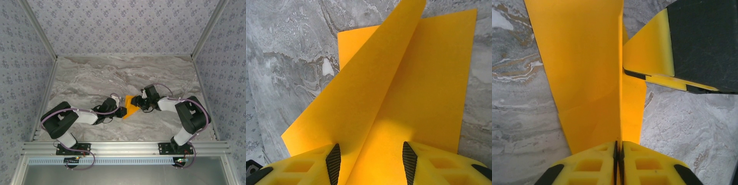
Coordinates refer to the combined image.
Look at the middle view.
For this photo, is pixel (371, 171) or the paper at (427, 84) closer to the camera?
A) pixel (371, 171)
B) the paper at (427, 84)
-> B) the paper at (427, 84)
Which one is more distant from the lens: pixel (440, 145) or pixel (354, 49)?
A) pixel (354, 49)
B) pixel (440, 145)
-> A) pixel (354, 49)
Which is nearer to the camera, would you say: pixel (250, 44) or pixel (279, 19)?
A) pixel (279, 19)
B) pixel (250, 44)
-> A) pixel (279, 19)
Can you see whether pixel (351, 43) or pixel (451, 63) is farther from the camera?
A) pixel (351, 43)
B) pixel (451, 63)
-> A) pixel (351, 43)
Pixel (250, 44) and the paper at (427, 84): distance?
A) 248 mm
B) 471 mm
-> B) 471 mm
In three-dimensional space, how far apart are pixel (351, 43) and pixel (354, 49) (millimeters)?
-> 6 mm
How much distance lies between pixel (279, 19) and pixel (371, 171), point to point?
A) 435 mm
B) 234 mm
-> B) 234 mm
